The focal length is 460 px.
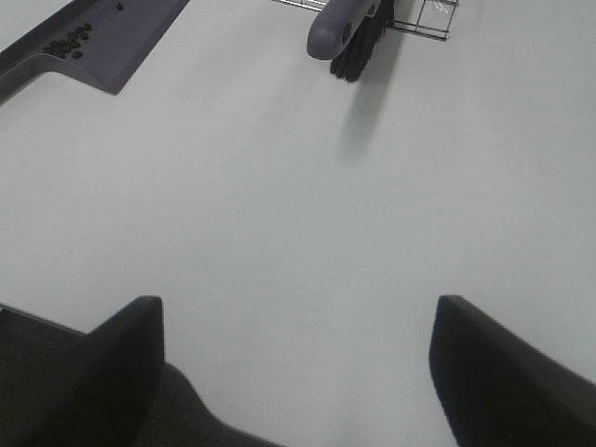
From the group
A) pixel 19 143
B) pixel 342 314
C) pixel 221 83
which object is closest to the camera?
pixel 342 314

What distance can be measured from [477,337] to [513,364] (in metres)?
0.011

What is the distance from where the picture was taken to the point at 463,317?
0.343 ft

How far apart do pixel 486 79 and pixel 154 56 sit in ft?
1.233

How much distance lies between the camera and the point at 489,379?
9.2cm

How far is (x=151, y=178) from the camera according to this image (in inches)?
17.03

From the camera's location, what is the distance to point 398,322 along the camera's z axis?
1.211 feet

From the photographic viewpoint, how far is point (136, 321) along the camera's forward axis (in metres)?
0.100

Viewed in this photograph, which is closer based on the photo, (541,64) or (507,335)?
(507,335)

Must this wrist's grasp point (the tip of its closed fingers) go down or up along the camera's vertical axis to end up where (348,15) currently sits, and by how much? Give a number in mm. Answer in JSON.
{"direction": "up", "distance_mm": 183}

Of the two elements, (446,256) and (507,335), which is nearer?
(507,335)

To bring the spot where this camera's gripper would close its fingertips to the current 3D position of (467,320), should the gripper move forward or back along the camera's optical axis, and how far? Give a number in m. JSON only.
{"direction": "back", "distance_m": 0.018}

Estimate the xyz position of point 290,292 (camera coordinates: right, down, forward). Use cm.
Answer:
(-0.7, 6.9, 37.8)

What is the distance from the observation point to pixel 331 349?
355mm

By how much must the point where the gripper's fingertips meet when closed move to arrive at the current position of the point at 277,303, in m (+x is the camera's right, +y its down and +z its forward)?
(-0.017, 0.045, 0.252)

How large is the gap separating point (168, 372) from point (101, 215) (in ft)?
0.498

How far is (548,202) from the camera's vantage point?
0.442 m

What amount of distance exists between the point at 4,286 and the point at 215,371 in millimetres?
182

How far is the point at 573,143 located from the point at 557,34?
0.185 m

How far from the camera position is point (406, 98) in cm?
51.0

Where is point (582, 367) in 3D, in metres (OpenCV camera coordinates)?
(0.217, 0.122, 0.358)

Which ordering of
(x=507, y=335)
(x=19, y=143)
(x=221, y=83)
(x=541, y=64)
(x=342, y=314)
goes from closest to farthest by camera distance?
1. (x=507, y=335)
2. (x=342, y=314)
3. (x=19, y=143)
4. (x=221, y=83)
5. (x=541, y=64)

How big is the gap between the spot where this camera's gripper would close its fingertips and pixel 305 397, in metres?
0.239

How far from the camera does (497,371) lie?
88 mm

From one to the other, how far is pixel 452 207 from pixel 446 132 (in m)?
0.093

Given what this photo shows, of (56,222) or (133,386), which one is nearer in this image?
(133,386)

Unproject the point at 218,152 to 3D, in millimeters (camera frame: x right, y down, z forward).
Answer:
(-78, -54, 454)
